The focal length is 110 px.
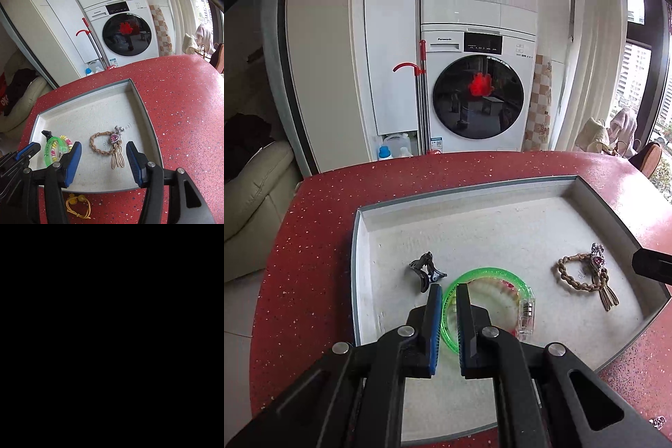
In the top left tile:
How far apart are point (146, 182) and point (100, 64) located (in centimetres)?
124.2

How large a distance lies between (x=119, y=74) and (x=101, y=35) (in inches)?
33.03

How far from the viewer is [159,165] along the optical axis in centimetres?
11.8

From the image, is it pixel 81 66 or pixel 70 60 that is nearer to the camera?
pixel 70 60

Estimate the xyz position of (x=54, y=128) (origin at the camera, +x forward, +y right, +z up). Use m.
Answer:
(0.259, -0.158, -0.044)

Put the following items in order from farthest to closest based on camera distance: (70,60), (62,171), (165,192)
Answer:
(70,60)
(165,192)
(62,171)

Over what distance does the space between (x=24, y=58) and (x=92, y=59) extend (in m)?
0.915

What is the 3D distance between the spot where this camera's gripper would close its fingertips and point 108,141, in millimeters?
65

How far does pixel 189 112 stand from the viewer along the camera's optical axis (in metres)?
0.174

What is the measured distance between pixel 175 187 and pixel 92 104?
243 mm

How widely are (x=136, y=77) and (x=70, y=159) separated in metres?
0.263

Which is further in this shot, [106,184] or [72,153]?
[106,184]

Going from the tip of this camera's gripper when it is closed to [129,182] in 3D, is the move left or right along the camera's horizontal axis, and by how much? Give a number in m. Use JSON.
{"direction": "right", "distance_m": 0.040}

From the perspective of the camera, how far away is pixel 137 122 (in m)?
0.196

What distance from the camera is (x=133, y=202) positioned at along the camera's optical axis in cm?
11.7

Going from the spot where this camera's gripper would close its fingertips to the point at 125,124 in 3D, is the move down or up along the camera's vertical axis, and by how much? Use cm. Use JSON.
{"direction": "up", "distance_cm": 2.0}

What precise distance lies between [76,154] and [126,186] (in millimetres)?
103

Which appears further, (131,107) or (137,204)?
(131,107)

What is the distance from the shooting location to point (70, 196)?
138 millimetres

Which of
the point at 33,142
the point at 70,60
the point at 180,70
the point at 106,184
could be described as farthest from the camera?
the point at 70,60

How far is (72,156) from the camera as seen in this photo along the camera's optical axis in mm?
87

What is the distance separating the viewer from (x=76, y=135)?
0.727 ft

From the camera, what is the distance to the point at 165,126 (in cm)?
17.7

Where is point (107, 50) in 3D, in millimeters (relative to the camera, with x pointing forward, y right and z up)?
(986, -32, 653)

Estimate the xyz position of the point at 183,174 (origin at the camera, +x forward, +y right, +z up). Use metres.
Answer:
(0.060, 0.059, -0.048)

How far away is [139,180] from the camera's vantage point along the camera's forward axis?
2.58 inches

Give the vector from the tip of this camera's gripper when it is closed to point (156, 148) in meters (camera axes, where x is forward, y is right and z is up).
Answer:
(0.008, 0.073, -0.008)
